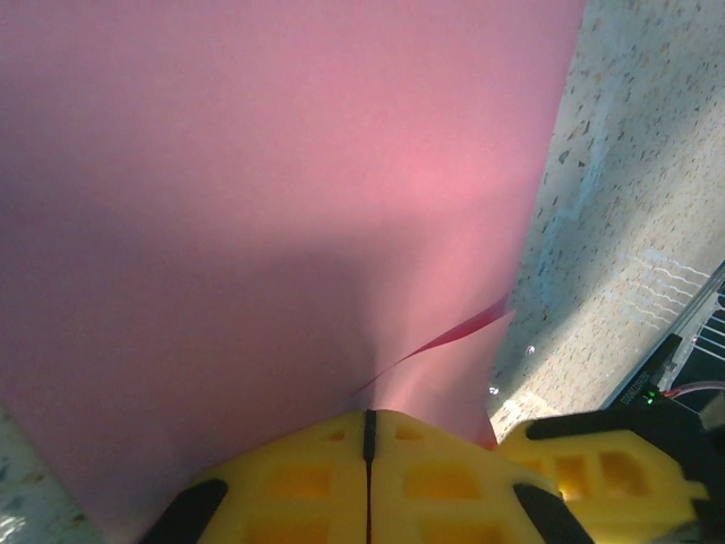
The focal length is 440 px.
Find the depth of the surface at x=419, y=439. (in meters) 0.075 m.
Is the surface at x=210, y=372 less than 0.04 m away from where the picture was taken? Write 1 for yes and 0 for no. 0
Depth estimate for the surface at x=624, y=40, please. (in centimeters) 9.8 cm.
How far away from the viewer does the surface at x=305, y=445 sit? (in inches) 2.9 in.
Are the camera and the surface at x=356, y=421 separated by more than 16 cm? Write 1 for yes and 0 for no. 0
